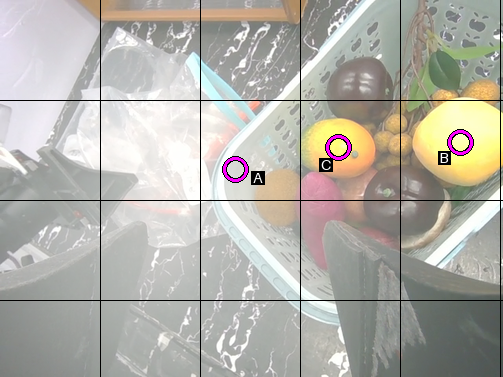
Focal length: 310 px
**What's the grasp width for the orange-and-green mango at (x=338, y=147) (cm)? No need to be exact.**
8 cm

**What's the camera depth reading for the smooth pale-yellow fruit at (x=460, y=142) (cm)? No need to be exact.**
The smooth pale-yellow fruit at (x=460, y=142) sits about 22 cm away.

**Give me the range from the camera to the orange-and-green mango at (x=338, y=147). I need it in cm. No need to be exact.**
Around 27 cm.

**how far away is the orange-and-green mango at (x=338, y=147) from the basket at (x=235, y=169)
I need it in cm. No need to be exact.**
~10 cm

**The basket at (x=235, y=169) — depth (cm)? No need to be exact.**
Its depth is about 30 cm.

